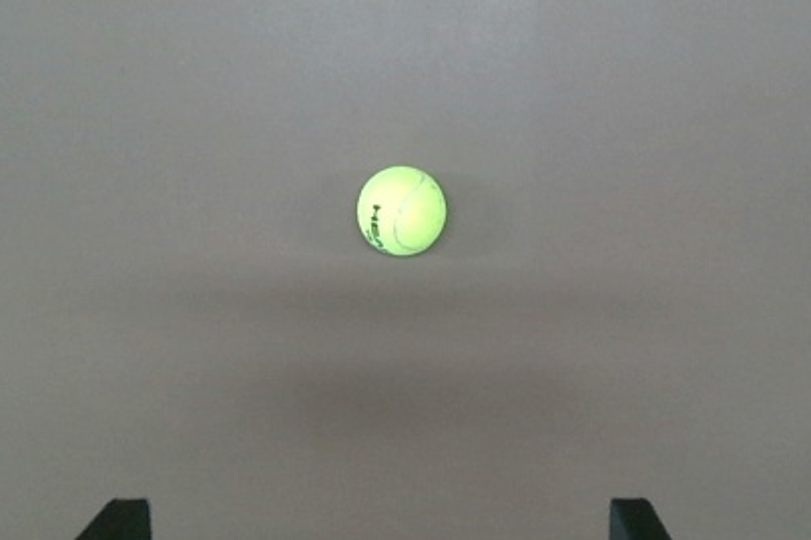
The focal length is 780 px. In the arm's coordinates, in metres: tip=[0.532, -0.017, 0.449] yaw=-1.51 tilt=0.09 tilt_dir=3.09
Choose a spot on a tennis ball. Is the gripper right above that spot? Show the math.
Tennis ball: pixel (400, 199)
Where the gripper would land: (423, 205)
Offset right in the picture: about -0.016 m
Offset up in the picture: about 0.006 m
Picture right, in the arm's axes = (cos(yaw), sin(yaw)) = (cos(-1.51), sin(-1.51)) = (0.061, -0.998)
Picture up, in the arm's axes = (-sin(yaw), cos(yaw)) = (0.998, 0.061)
Move = offset right * picture right + offset up * picture up = -0.016 * (0.061, -0.998) + 0.006 * (0.998, 0.061) = (0.005, 0.016) m
Goal = tip + move = (0.532, -0.017) + (0.005, 0.016) = (0.537, -0.001) m
Length of the move = sqrt(0.005^2 + 0.016^2) = 0.017 m
Lined up (within 0.02 m)? 0.017 < 0.02, so yes
